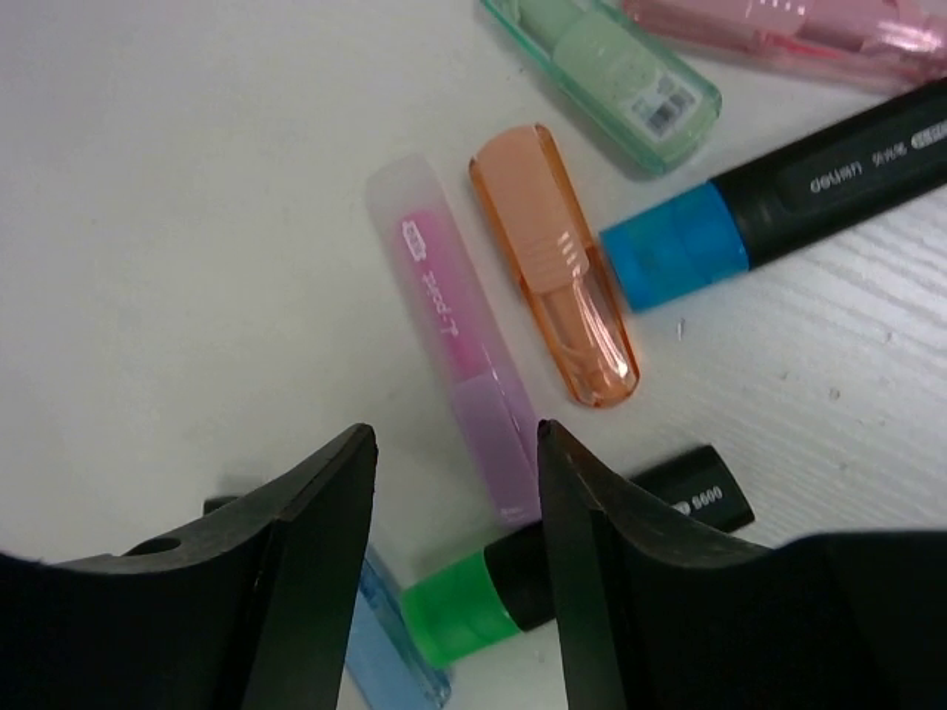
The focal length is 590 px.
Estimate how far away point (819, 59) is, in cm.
14.7
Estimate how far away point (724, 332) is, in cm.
16.3
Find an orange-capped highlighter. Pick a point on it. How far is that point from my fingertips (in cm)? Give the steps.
Where the fingertips would meet: pixel (455, 435), depth ≈ 14.9 cm
Orange-capped highlighter: pixel (518, 170), depth ≈ 16.8 cm
Forward = object depth − fingertip depth = 16.8 − 14.9 = 1.9 cm
Right of the fingertips ≈ 1.7 cm
Down from the fingertips ≈ -7.3 cm
Total distance = √(forward² + right² + down²) = √(1.9² + 1.7² + (-7.3)²) = 7.7 cm
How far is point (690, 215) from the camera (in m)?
0.152
